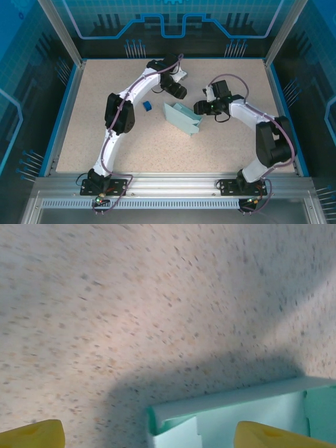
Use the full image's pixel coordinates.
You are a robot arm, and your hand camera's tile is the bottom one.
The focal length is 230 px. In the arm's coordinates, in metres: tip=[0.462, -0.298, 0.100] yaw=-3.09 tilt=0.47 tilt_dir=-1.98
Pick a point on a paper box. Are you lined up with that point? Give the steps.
Paper box: pixel (223, 422)
Going straight down, the gripper lands at: (124, 385)
Error right in the picture ≈ 0.083 m
Error up in the picture ≈ -0.035 m
Picture right, in the arm's axes = (cos(yaw), sin(yaw)) = (cos(-3.09), sin(-3.09)) = (-0.999, -0.052)
Picture up, in the arm's axes = (-sin(yaw), cos(yaw)) = (0.052, -0.999)
Move = error right × picture right + error up × picture up = 0.083 × (-0.999, -0.052) + (-0.035) × (0.052, -0.999) = (-0.085, 0.031) m
New position = tip + move = (0.462, -0.298) + (-0.085, 0.031) = (0.377, -0.267) m
Length of the move = √((-0.085)² + 0.031²) = 0.090 m
Lined up (within 0.02 m)? 0.090 ≥ 0.02, so no
